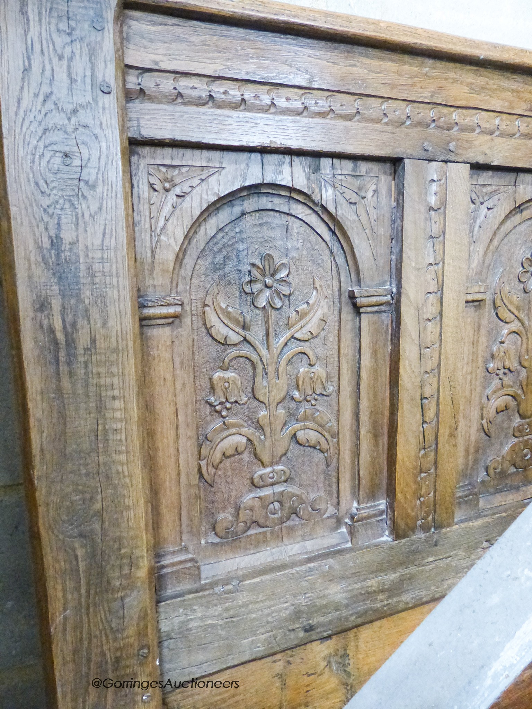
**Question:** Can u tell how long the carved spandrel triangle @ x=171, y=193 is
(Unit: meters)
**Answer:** 0.100 meters

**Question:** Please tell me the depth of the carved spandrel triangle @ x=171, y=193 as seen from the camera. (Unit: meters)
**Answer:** 0.476 meters

